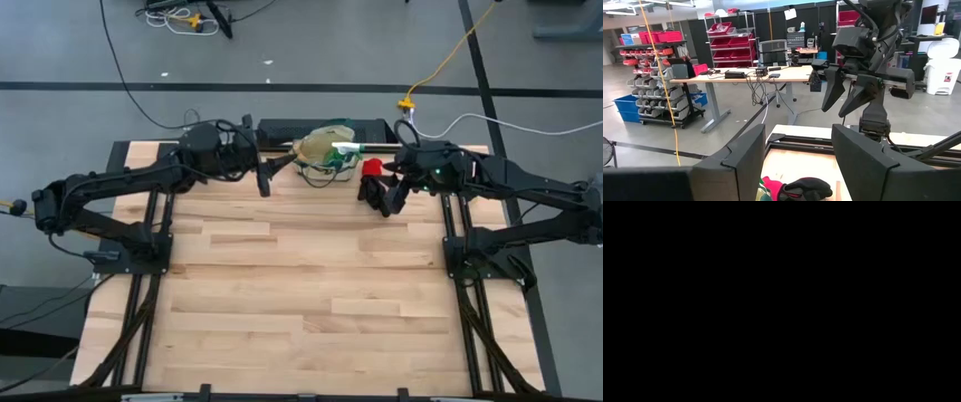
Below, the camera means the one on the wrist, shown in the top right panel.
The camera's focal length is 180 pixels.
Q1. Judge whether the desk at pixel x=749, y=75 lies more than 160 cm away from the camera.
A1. Yep.

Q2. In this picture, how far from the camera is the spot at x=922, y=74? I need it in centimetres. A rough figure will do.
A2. The camera is 345 cm from the spot at x=922, y=74.

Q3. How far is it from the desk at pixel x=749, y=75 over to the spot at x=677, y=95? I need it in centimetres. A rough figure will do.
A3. About 125 cm, straight-line.

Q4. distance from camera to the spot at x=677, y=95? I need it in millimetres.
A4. 2611 mm or so.

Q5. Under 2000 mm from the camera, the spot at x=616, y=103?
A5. Nope.

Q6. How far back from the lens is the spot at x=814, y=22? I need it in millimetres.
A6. 4530 mm from the camera.

